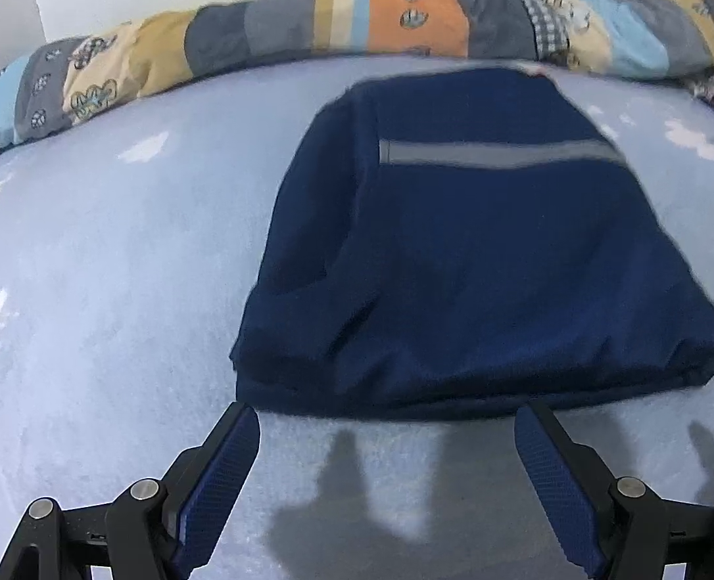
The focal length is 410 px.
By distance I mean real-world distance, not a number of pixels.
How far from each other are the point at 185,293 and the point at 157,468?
4.76 inches

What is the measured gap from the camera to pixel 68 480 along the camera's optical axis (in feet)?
0.56

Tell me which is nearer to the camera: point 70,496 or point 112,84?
point 70,496

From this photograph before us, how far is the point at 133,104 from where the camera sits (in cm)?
57.9

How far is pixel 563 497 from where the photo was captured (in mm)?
70

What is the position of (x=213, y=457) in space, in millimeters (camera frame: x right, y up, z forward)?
(-34, -39, 86)

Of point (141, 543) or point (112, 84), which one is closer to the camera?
point (141, 543)

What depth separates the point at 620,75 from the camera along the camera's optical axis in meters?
0.56

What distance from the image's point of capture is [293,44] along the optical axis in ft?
1.88

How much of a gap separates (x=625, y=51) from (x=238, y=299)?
77.2 centimetres

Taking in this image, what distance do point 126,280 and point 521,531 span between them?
29.8cm

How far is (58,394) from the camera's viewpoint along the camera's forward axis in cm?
21.0

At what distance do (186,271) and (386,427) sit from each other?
0.593 feet

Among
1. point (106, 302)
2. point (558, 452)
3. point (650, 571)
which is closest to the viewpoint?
point (650, 571)

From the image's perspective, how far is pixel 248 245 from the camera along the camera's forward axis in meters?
0.29

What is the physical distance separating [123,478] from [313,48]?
641mm

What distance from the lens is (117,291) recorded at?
0.881 feet

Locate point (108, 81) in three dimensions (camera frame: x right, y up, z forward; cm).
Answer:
(-44.0, 36.0, 55.0)

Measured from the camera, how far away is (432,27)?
1.838ft

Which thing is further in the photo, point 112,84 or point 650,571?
point 112,84

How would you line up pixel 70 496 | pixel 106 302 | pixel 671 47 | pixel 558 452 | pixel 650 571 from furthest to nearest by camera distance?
pixel 671 47, pixel 106 302, pixel 70 496, pixel 558 452, pixel 650 571

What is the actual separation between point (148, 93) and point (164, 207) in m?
0.41

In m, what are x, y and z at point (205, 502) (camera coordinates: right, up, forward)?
(-0.034, -0.047, 0.077)
